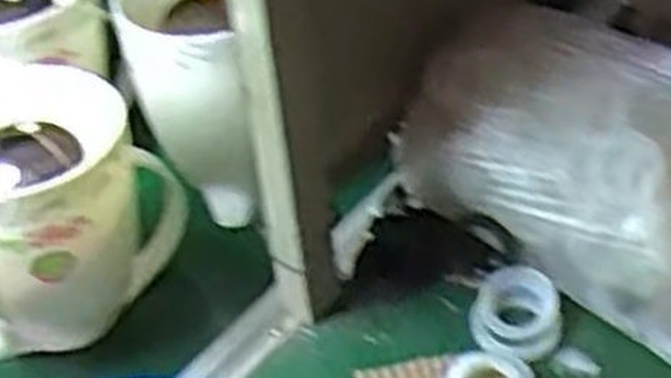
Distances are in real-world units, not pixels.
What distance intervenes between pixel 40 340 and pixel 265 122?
266 mm

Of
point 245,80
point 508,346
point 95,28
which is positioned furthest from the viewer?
point 95,28

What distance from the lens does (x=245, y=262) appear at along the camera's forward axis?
1.015m

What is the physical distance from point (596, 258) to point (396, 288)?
0.167m

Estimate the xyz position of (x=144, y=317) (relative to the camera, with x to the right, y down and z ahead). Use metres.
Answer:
(-0.158, 0.107, 0.967)

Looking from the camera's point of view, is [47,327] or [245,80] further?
[47,327]

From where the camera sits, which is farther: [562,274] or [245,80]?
[562,274]

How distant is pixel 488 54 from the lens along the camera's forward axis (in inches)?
35.47

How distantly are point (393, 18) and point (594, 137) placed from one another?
18.2 centimetres

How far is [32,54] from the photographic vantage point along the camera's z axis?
3.137 feet

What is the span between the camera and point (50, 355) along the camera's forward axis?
0.928 metres

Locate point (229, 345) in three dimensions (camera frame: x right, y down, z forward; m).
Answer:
(-0.082, 0.121, 0.901)

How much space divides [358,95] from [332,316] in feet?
0.579

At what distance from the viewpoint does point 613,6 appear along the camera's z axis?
118.4 cm

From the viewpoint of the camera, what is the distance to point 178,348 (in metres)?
0.998

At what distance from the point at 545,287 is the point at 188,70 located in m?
0.336

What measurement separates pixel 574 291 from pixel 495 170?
0.377 ft

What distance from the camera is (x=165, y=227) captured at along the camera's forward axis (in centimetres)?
96.5

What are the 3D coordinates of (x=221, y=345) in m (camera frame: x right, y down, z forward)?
(-0.088, 0.121, 0.902)

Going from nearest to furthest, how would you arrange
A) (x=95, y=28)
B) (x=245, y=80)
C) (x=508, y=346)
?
(x=245, y=80)
(x=508, y=346)
(x=95, y=28)

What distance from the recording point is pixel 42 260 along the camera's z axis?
31.87 inches

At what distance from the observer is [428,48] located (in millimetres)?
982

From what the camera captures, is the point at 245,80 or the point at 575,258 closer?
the point at 245,80
